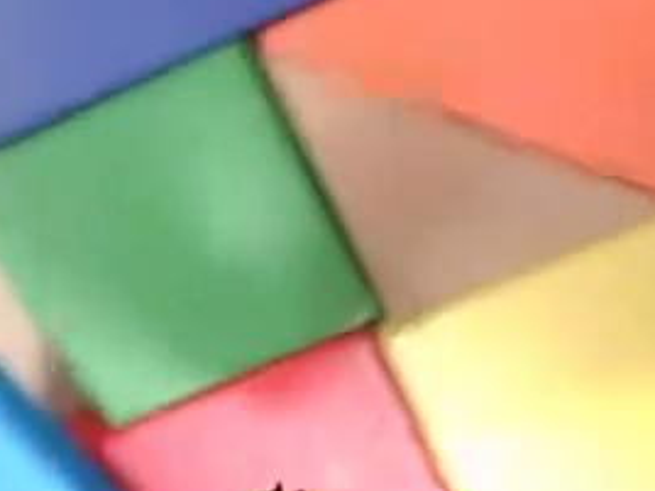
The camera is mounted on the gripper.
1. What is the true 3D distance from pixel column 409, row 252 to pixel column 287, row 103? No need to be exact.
1 inch
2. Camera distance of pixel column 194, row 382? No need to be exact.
5 inches
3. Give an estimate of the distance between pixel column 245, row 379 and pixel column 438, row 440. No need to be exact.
1 inch
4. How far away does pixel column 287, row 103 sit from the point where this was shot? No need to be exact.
5 inches
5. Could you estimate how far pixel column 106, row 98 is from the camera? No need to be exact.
5 inches
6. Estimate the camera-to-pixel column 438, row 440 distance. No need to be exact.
6 inches
